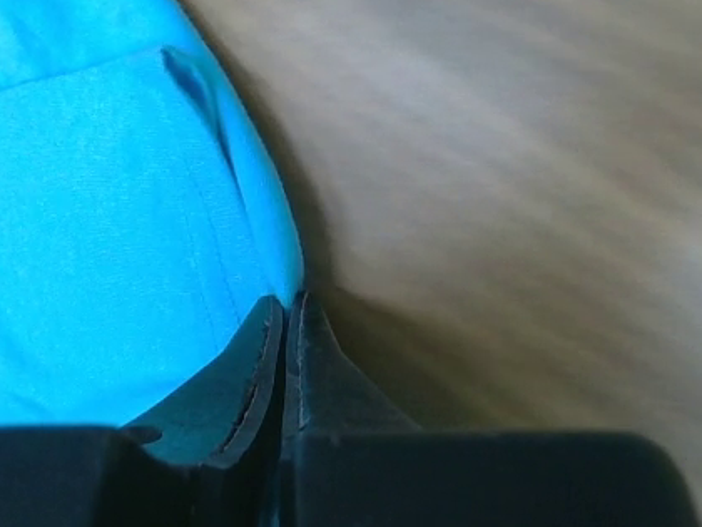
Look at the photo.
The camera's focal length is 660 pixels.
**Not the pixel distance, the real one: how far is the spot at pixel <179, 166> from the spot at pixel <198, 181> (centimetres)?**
0.6 centimetres

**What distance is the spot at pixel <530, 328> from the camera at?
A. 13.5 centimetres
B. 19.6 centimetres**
A

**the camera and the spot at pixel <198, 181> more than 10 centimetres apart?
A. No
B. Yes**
B

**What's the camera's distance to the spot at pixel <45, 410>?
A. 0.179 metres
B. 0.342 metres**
A

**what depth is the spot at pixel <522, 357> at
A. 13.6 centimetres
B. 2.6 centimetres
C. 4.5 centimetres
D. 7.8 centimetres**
A

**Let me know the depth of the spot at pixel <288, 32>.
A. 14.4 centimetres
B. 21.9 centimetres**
A

